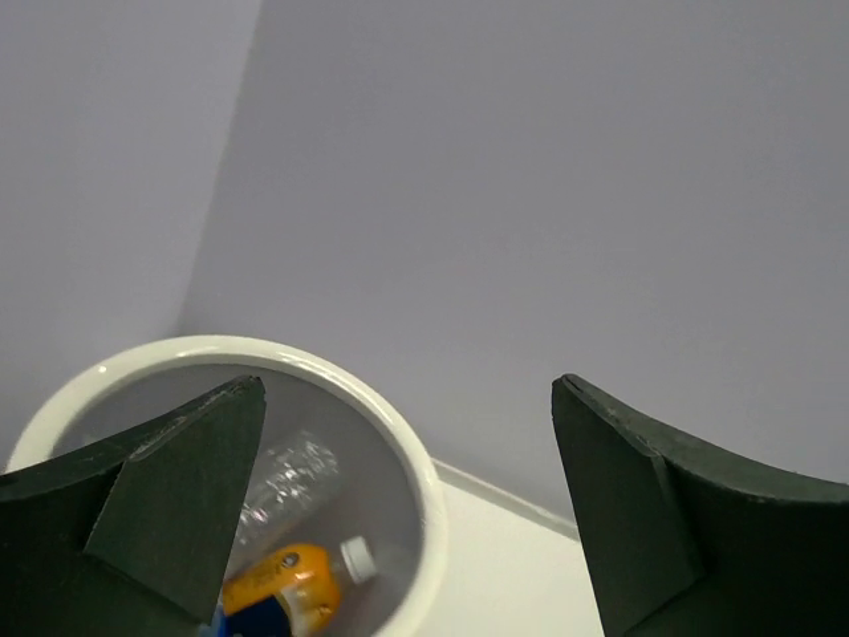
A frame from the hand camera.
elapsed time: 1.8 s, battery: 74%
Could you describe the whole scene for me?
A round container with a pale rim sits in the lower left, holding a clear, crinkled plastic item and an orange item with a white cap. Plain grey walls meet in a corner behind it, and a white surface lies to its right. Two dark gripper fingers reach in from the bottom left and bottom right.

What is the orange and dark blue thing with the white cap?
A plastic bottle

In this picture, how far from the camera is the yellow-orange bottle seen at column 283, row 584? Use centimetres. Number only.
35.9

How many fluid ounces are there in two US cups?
Two US cups hold 16 US fluid ounces.

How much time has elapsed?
1.8 s

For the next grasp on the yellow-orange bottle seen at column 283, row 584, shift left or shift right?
left

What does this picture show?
A gripper's dark fingers are positioned above a round, pale-rimmed bin with plastic bottles inside, next to plain grey walls.

